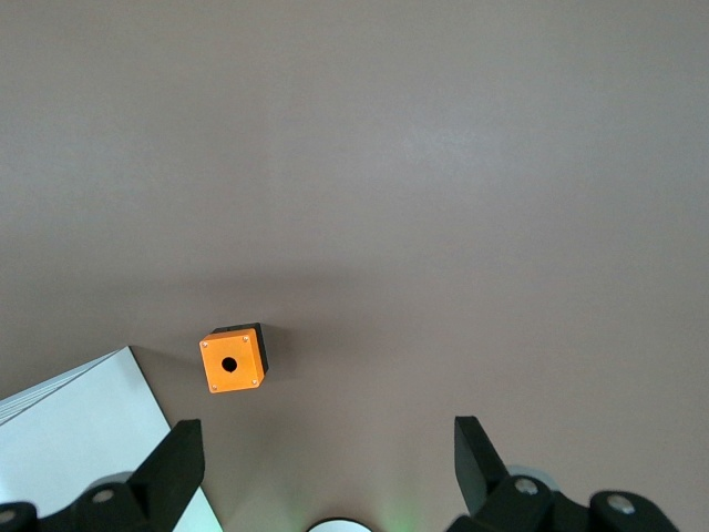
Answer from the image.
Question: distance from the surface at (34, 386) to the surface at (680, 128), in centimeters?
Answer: 101.8 cm

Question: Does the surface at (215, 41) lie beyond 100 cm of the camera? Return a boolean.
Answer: False

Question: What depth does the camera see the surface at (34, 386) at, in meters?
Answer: 0.655 m

